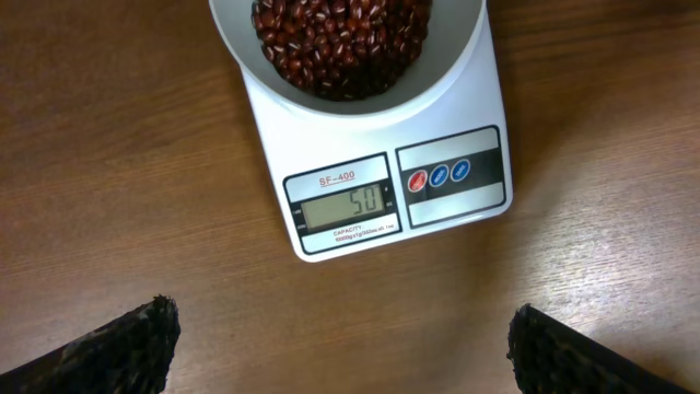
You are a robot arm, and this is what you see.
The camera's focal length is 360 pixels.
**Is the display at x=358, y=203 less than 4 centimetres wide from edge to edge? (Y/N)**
Y.

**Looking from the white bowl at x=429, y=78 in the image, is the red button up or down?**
down

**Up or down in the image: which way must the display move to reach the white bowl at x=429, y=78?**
up

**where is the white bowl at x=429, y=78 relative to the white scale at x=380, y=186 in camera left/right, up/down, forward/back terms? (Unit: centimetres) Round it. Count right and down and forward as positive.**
[2, -5, -6]

